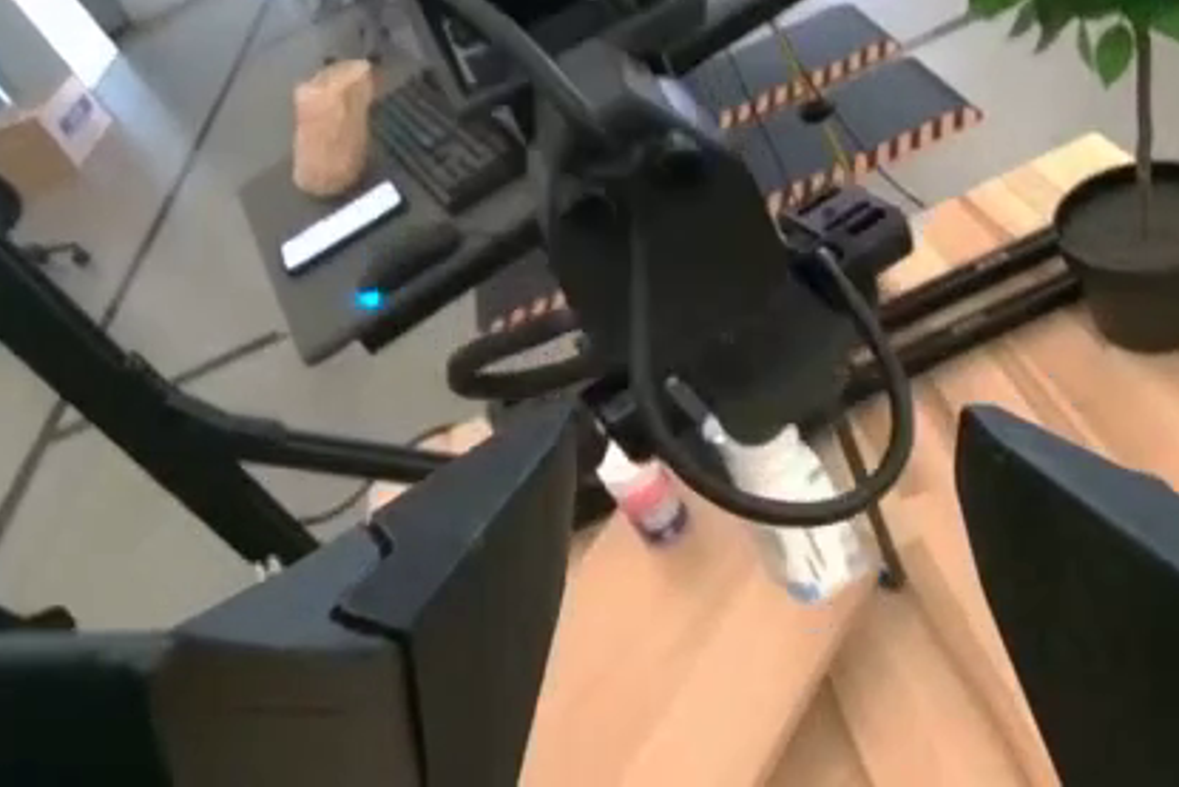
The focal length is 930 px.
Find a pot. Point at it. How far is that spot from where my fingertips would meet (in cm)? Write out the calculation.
Where the fingertips would meet: pixel (780, 438), depth ≈ 10.9 cm
Pot: pixel (1152, 254), depth ≈ 61.4 cm
Forward = object depth − fingertip depth = 61.4 − 10.9 = 50.5 cm
Right of the fingertips ≈ 29.8 cm
Down from the fingertips ≈ -3.6 cm
Distance = √(forward² + right² + down²) = √(50.5² + 29.8² + (-3.6)²) = 58.7 cm
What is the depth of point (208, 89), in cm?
510.1
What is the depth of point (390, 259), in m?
1.005
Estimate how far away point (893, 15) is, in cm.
316.3
